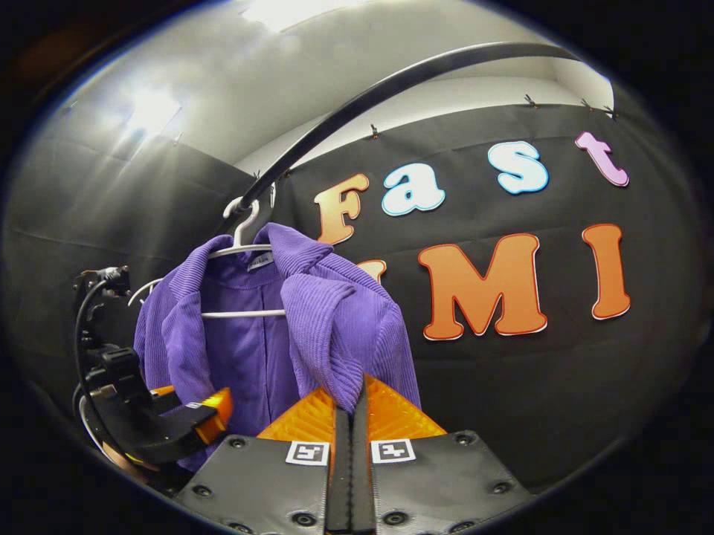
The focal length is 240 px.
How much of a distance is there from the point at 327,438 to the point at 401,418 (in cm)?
3.5

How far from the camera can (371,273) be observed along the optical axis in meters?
0.906

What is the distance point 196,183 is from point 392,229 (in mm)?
1041

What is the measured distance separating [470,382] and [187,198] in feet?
4.865

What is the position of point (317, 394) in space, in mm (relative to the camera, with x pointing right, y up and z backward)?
(-21, -79, -112)

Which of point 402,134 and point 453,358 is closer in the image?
point 453,358

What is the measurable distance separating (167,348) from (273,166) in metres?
0.299

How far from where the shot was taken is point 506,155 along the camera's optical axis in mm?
665

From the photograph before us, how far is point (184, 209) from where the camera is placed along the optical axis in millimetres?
923

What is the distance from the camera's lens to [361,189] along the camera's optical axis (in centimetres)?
105.7

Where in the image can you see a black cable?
(77, 343)

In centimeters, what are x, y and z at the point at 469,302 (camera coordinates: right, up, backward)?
(34.2, -11.9, -65.7)

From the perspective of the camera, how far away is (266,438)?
0.067 m

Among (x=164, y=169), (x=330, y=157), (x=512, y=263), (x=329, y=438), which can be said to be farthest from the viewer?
(x=330, y=157)

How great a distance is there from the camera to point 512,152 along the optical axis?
65.0 cm

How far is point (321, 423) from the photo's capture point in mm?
84

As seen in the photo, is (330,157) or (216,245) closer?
(216,245)

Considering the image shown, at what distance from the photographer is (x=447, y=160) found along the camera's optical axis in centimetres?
82.4
